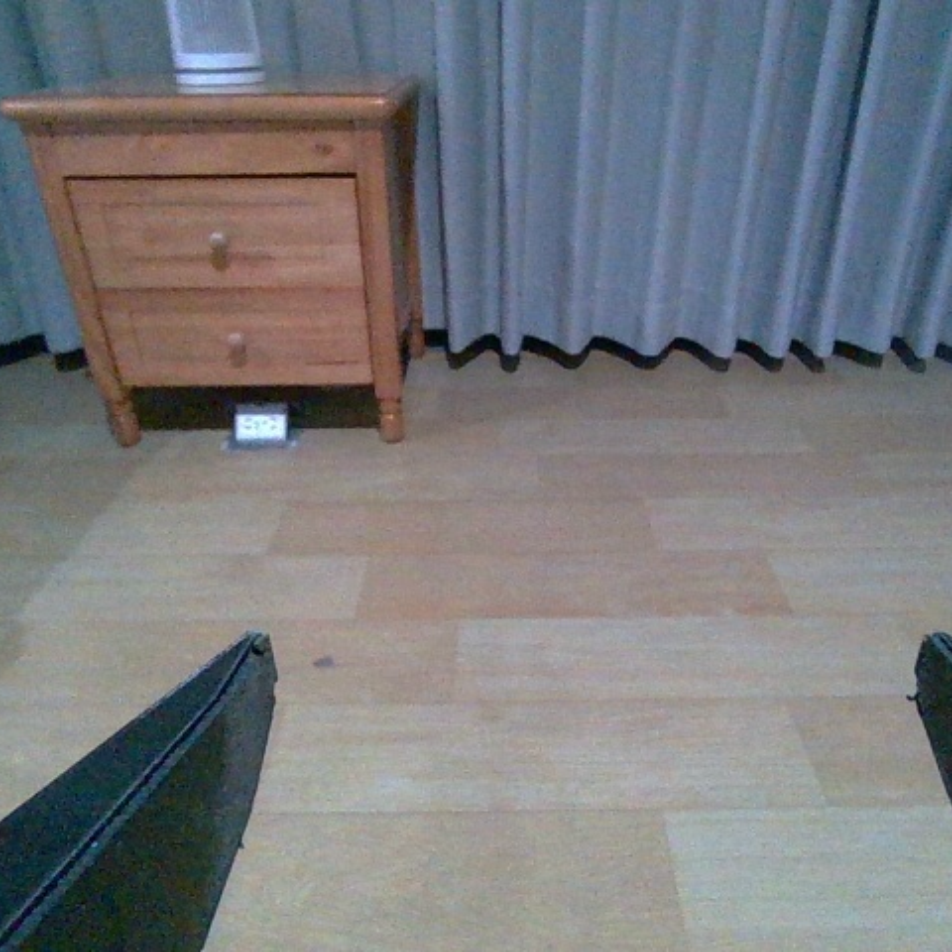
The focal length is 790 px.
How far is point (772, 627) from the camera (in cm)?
91.3
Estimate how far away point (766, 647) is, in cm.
88.4
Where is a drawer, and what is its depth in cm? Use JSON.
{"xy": [135, 233], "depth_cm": 107.1}
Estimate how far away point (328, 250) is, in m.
1.087
